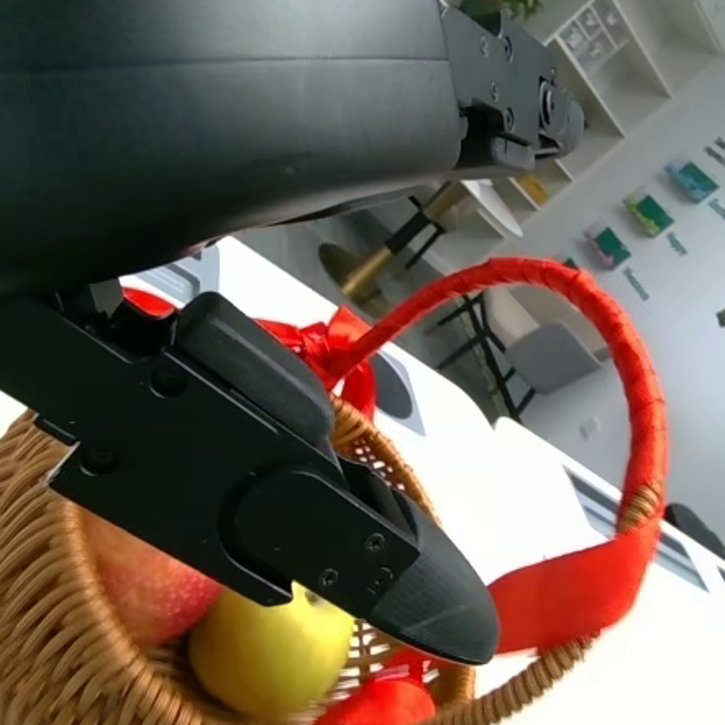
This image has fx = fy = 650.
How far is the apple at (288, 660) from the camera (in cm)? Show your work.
True span ~ 5.0 cm
Endpoints: (208, 614), (332, 685)
Apparent span = sqrt((332 - 208)**2 + (685 - 614)**2) = 143 px
Distance from the camera = focal length * true span / apparent span = 650 * 5.0 / 143 = 22.7 cm
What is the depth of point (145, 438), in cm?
8.4
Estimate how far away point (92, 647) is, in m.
0.157
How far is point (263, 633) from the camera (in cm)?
22.1
